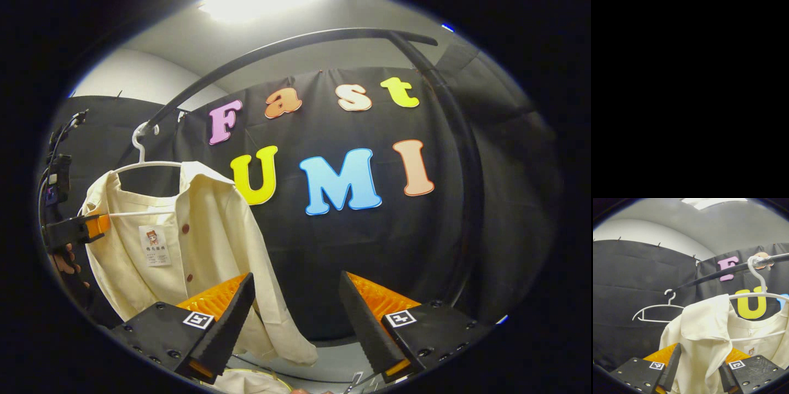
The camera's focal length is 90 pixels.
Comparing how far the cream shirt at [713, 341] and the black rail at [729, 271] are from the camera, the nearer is the cream shirt.
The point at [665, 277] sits 104 centimetres from the camera.
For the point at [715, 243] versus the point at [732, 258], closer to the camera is the point at [732, 258].
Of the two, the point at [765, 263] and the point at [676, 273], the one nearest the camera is the point at [765, 263].
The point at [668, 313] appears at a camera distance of 96 centimetres.
